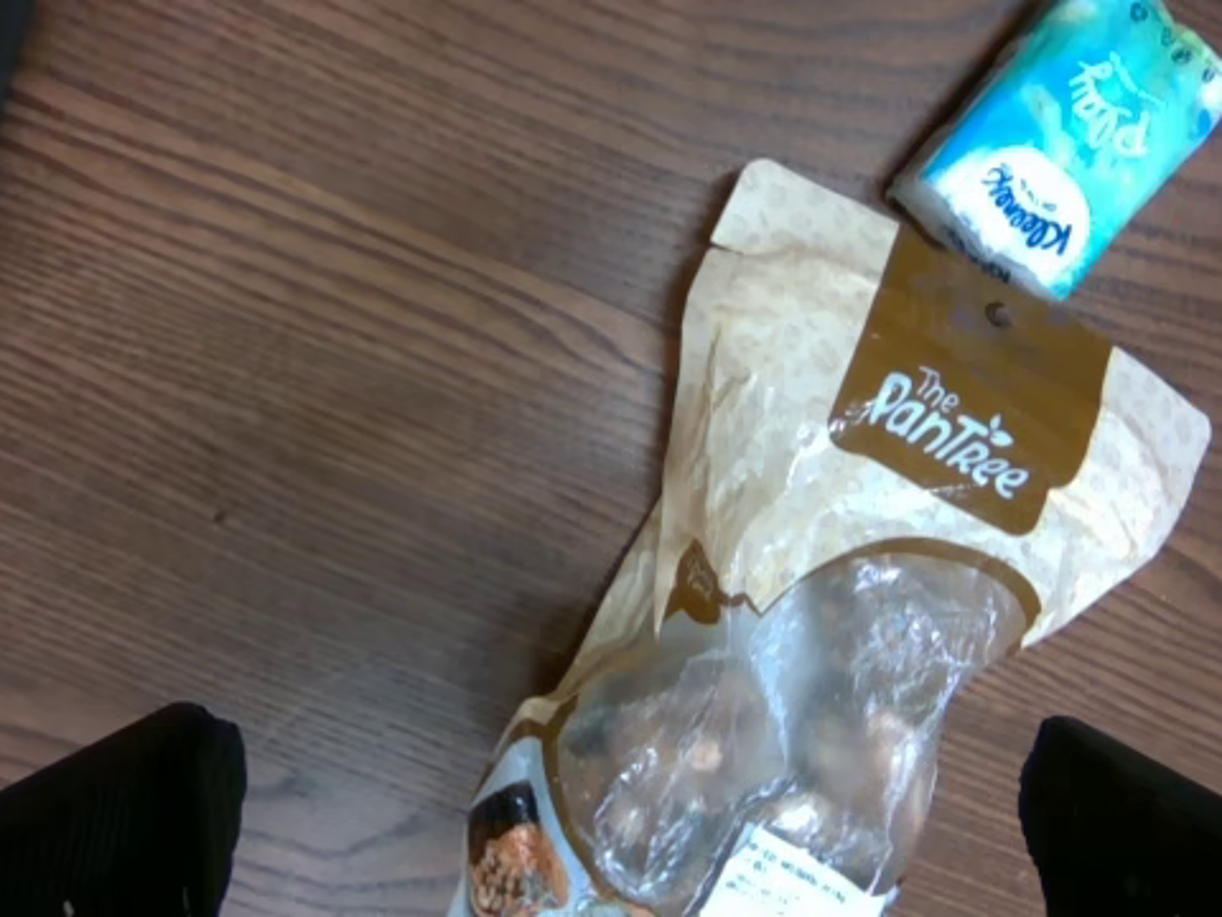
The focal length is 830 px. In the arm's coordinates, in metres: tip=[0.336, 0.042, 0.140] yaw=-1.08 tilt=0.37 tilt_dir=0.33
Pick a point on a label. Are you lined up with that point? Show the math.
Label: at (968, 398)
Going straight down, the gripper lands at: (588, 532)
Error right in the picture ≈ 0.092 m
Error up in the picture ≈ 0.041 m
Picture right, in the arm's axes = (cos(yaw), sin(yaw)) = (cos(-1.08), sin(-1.08)) = (0.471, -0.882)
Picture up, in the arm's axes = (-sin(yaw), cos(yaw)) = (0.882, 0.471)
Move = error right × picture right + error up × picture up = 0.092 × (0.471, -0.882) + 0.041 × (0.882, 0.471) = (0.079, -0.062) m
Goal = tip + move = (0.336, 0.042) + (0.079, -0.062) = (0.415, -0.020) m
Length of the move = √(0.079² + (-0.062)²) = 0.100 m
Lined up (within 0.02 m)? 0.100 ≥ 0.02, so no
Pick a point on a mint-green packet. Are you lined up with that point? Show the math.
Mint-green packet: at (1098, 105)
Going straight down, the gripper lands at: (588, 532)
Error right in the picture ≈ 0.127 m
Error up in the picture ≈ 0.115 m
Picture right, in the arm's axes = (cos(yaw), sin(yaw)) = (cos(-1.08), sin(-1.08)) = (0.471, -0.882)
Picture up, in the arm's axes = (-sin(yaw), cos(yaw)) = (0.882, 0.471)
Move = error right × picture right + error up × picture up = 0.127 × (0.471, -0.882) + 0.115 × (0.882, 0.471) = (0.161, -0.058) m
Goal = tip + move = (0.336, 0.042) + (0.161, -0.058) = (0.497, -0.016) m
Length of the move = √(0.161² + (-0.058)²) = 0.171 m
Lined up (within 0.02 m)? 0.171 ≥ 0.02, so no
